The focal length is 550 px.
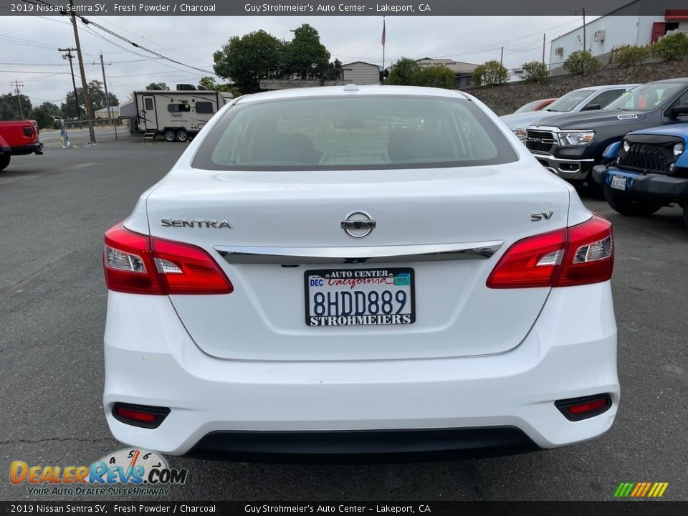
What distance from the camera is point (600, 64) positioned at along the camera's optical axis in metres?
37.9

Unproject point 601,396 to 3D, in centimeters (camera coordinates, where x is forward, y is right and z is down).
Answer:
(191, 89, 48)

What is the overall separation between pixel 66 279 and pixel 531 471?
4.48 meters

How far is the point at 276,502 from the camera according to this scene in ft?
7.39

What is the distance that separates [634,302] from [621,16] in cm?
6127

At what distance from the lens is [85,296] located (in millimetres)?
4691

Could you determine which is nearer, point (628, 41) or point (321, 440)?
point (321, 440)

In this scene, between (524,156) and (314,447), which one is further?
(524,156)

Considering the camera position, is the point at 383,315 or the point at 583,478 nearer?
the point at 383,315

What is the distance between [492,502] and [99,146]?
32.5 metres

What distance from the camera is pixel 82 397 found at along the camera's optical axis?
306cm

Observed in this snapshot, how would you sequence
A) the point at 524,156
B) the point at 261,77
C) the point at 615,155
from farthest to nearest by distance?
the point at 261,77 → the point at 615,155 → the point at 524,156

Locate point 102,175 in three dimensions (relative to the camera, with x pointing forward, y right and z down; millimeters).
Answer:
(14195, -6189, -2124)

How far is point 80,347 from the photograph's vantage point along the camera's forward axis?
3.70 m

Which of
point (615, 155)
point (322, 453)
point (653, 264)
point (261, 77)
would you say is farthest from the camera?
point (261, 77)

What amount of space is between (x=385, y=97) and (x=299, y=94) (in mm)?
486

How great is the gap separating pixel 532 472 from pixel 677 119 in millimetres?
7182

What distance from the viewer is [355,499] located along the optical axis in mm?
2270

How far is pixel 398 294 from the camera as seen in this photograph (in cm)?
182

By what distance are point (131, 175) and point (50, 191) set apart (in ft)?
10.1

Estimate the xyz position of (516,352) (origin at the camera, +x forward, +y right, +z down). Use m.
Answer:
(1.84, 0.57, 0.31)

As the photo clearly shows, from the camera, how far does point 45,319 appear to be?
13.7ft

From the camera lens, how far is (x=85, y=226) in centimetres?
765
